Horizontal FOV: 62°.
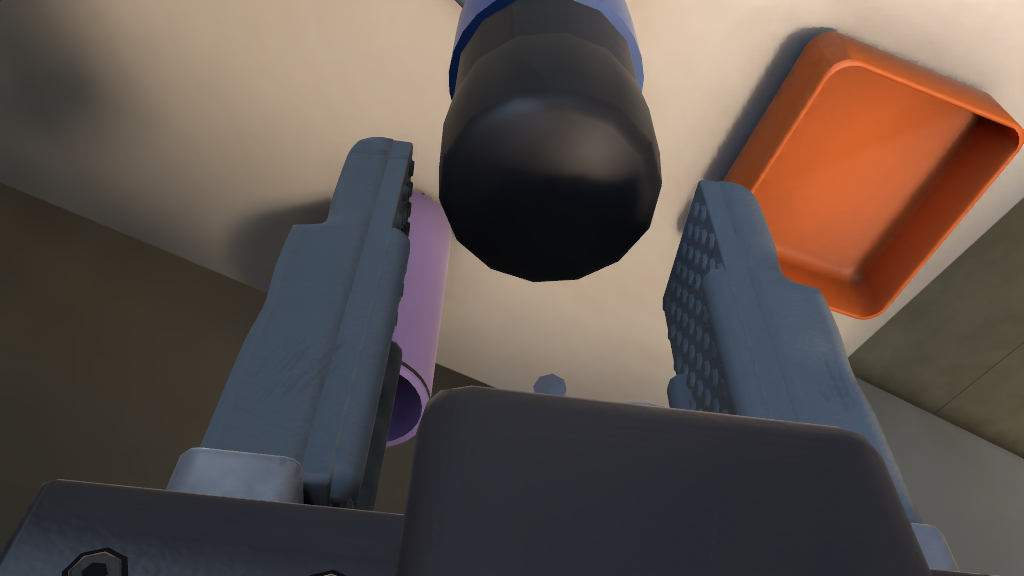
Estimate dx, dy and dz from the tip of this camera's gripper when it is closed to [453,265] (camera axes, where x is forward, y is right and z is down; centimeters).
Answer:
(35.4, -4.1, -0.2)

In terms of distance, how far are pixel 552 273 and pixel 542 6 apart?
0.049m

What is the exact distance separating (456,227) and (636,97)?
0.115ft

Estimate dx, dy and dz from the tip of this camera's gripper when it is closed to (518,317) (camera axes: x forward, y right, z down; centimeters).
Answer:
(37.8, -0.2, 3.0)

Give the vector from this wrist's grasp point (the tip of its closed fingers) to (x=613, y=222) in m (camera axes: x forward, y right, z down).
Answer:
(-0.025, 0.010, 0.001)

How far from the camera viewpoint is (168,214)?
493 mm

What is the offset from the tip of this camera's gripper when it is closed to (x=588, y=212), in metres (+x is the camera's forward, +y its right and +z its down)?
(-0.027, 0.006, 0.000)

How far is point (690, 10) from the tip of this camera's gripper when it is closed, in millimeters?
297

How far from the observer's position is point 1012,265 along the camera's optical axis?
141.1 centimetres

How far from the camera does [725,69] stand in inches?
17.07

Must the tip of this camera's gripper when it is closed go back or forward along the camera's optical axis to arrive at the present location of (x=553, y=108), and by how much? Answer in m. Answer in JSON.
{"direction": "back", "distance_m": 0.034}

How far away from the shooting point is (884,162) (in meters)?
0.460

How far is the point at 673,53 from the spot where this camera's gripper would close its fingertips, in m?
0.301

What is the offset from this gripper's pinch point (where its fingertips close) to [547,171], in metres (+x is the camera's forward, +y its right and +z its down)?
(-0.031, -0.001, -0.006)

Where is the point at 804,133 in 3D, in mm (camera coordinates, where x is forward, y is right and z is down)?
(450, 154, -81)

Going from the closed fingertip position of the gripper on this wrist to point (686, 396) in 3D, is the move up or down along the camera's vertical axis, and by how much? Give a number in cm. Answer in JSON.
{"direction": "down", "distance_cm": 2.9}

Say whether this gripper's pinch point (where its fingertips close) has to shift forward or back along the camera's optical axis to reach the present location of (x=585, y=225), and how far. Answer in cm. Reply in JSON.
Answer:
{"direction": "back", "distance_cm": 2.6}

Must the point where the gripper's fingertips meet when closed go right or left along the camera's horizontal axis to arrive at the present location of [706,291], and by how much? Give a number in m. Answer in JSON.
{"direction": "right", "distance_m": 0.023}

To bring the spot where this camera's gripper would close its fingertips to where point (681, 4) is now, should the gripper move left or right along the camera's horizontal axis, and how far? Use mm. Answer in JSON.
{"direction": "right", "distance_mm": 76}

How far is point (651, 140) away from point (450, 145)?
0.100 ft
